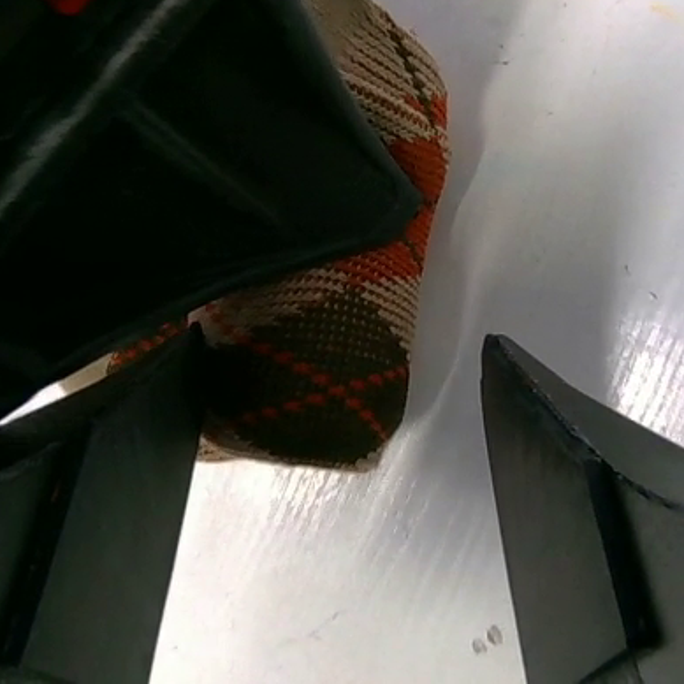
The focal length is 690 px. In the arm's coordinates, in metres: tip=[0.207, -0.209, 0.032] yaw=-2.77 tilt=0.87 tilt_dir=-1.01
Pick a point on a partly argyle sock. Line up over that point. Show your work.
Partly argyle sock: at (310, 366)
Spot straight below the gripper: (344, 348)
Error right in the image ≈ -0.003 m
Error up in the image ≈ -0.001 m
Image right, in the arm's axes = (cos(yaw), sin(yaw)) = (cos(-2.77), sin(-2.77)) = (-0.932, -0.363)
Image up, in the arm's axes = (-sin(yaw), cos(yaw)) = (0.363, -0.932)
Move = error right · image right + error up · image up = -0.003 · (-0.932, -0.363) + (-0.001) · (0.363, -0.932) = (0.002, 0.002) m
Goal = tip + move = (0.207, -0.209) + (0.002, 0.002) = (0.209, -0.207) m
Distance to move = √(0.002² + 0.002²) = 0.003 m
Lined up to begin with (within 0.02 m)? 0.003 < 0.02, so yes
